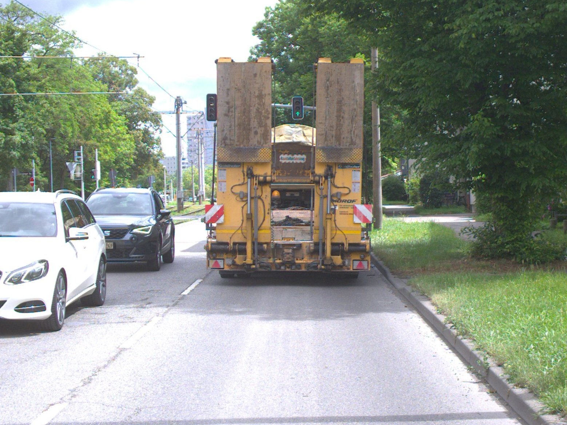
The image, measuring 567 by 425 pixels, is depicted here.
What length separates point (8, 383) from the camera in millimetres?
9841

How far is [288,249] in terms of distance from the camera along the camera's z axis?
18831 millimetres

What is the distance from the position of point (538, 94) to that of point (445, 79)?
69.1 inches

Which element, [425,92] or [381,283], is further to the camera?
[425,92]

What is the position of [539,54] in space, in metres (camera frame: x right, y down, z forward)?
(3.89, -2.38, 18.86)

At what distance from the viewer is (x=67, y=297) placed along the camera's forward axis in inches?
516

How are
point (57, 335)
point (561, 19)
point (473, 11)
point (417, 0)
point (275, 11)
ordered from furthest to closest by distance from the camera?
point (275, 11)
point (417, 0)
point (473, 11)
point (561, 19)
point (57, 335)

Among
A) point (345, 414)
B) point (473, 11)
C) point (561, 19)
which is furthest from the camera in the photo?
point (473, 11)

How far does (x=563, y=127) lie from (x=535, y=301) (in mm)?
7545

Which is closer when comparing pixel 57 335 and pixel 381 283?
pixel 57 335

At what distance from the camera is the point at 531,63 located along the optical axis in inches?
762

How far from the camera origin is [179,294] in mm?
18371

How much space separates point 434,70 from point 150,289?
640 centimetres

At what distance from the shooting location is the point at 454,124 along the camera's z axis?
20.7 meters

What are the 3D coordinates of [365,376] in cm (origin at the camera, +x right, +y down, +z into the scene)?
(68, 137, 1040)

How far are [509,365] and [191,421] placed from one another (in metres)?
2.72

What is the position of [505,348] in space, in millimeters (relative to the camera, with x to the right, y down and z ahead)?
(1833, 1114, 10281)

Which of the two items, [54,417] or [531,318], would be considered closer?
[54,417]

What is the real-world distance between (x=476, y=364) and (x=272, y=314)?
4.92m

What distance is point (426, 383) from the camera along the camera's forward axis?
9953 mm

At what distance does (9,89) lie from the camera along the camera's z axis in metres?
63.4

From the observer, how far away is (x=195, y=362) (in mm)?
11221

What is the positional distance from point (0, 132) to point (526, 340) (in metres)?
46.2
